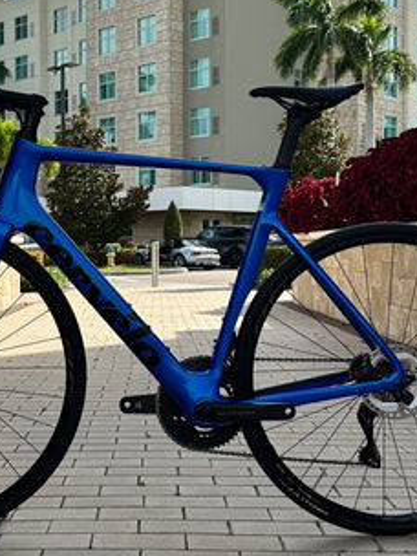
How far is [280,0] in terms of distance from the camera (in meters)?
41.6

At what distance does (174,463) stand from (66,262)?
163 cm

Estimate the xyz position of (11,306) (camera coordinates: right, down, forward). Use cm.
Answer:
(-88, 12, 391)

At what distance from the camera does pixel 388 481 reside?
3.80 meters

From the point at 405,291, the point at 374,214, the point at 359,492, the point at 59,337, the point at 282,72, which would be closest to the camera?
the point at 59,337

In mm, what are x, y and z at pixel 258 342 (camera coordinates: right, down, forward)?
(166, 215, 3005)

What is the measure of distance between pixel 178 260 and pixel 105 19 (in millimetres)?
22968

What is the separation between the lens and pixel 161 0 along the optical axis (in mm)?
50077

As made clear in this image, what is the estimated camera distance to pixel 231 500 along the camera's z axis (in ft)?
11.8

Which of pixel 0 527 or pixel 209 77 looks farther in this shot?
pixel 209 77

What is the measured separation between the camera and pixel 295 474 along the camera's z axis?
10.2 ft

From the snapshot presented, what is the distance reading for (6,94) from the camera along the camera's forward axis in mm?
2920

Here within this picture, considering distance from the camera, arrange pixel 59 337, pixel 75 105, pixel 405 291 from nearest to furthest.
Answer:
pixel 59 337 → pixel 405 291 → pixel 75 105

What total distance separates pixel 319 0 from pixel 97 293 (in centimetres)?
4068

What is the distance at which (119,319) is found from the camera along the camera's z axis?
2.97 metres

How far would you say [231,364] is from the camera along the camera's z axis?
297cm

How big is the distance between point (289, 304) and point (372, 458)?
600mm

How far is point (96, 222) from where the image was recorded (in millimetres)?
35763

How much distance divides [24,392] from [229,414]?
1.20 meters

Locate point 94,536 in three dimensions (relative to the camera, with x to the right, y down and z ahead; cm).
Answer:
(-40, 89, 310)

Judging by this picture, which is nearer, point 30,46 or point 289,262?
point 289,262

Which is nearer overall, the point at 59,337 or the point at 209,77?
the point at 59,337

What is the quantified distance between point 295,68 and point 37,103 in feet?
142
